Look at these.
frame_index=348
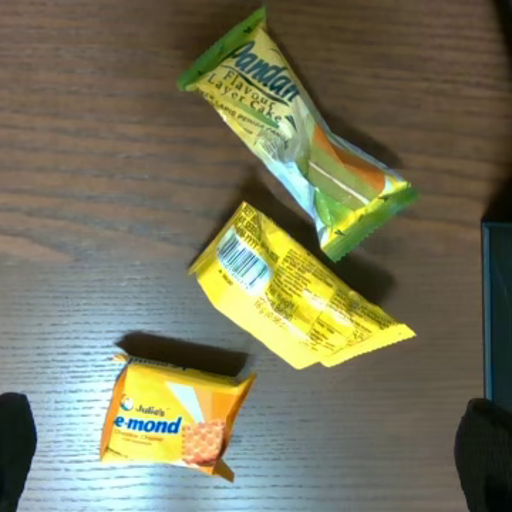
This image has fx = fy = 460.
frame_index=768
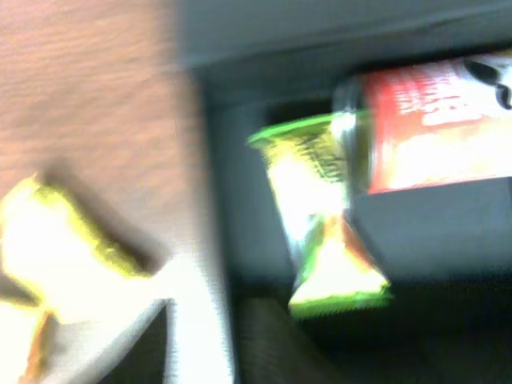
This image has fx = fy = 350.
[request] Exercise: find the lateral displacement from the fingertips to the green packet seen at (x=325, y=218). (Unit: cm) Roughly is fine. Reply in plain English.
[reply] That's 7 cm right.
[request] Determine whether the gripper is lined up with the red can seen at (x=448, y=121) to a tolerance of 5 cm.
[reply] Nope.
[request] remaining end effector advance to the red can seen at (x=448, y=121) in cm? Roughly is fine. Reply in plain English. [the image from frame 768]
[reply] Roughly 9 cm.
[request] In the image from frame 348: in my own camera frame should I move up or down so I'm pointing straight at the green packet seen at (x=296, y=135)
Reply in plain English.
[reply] Up, in the camera frame.
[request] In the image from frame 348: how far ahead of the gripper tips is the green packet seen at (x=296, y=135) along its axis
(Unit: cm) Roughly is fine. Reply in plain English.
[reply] The green packet seen at (x=296, y=135) is 15 cm ahead.
